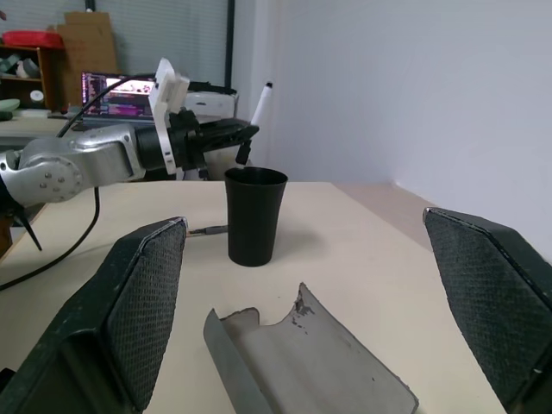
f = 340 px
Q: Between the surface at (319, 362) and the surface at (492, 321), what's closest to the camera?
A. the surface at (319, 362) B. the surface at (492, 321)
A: B.
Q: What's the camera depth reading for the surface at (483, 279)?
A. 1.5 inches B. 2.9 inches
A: B.
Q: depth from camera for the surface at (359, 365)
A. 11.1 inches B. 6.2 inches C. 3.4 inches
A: A.
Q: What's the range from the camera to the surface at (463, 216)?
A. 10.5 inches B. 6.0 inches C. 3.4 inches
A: C.
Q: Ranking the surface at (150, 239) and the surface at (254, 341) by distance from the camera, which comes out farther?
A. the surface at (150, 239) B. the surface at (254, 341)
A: B.
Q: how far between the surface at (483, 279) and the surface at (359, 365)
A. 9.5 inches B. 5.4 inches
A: A.
